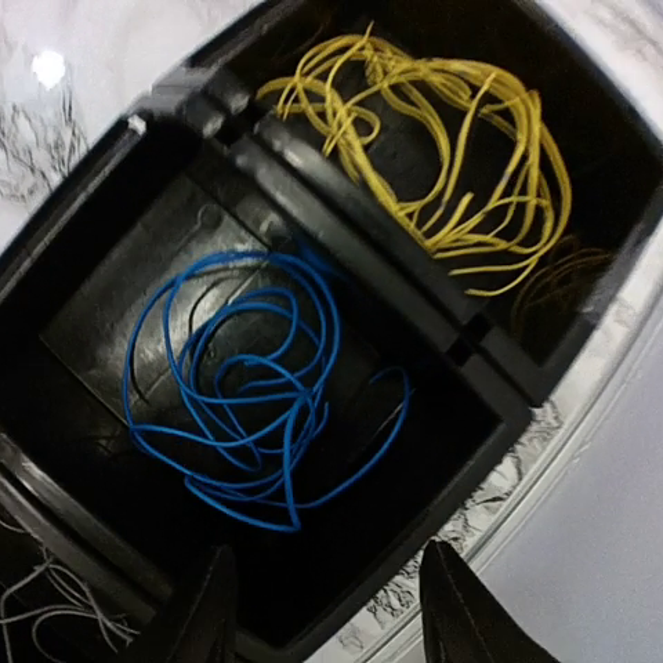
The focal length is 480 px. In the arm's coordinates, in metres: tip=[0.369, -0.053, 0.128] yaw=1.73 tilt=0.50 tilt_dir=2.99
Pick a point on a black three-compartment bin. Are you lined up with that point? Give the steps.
Black three-compartment bin: pixel (37, 470)
Spot straight below the gripper: (290, 461)
Gap right in the picture ≈ -0.078 m
Gap up in the picture ≈ 0.013 m
Picture right, in the arm's axes = (cos(yaw), sin(yaw)) = (cos(1.73), sin(1.73)) = (-0.159, 0.987)
Picture up, in the arm's axes = (-sin(yaw), cos(yaw)) = (-0.987, -0.159)
Move = gap right × picture right + gap up × picture up = -0.078 × (-0.159, 0.987) + 0.013 × (-0.987, -0.159) = (0.000, -0.079) m
Goal = tip + move = (0.369, -0.053) + (0.000, -0.079) = (0.369, -0.132) m
Length of the move = √(0.000² + (-0.079)²) = 0.079 m
Lined up (within 0.02 m)? 0.079 ≥ 0.02, so no
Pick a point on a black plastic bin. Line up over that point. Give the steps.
Black plastic bin: pixel (623, 176)
Spot straight below the gripper: (290, 461)
Gap right in the picture ≈ 0.134 m
Gap up in the picture ≈ 0.114 m
Picture right, in the arm's axes = (cos(yaw), sin(yaw)) = (cos(1.73), sin(1.73)) = (-0.159, 0.987)
Picture up, in the arm's axes = (-sin(yaw), cos(yaw)) = (-0.987, -0.159)
Move = gap right × picture right + gap up × picture up = 0.134 × (-0.159, 0.987) + 0.114 × (-0.987, -0.159) = (-0.134, 0.114) m
Goal = tip + move = (0.369, -0.053) + (-0.134, 0.114) = (0.235, 0.061) m
Length of the move = √((-0.134)² + 0.114²) = 0.176 m
Lined up before moving (within 0.02 m)? 0.176 ≥ 0.02, so no
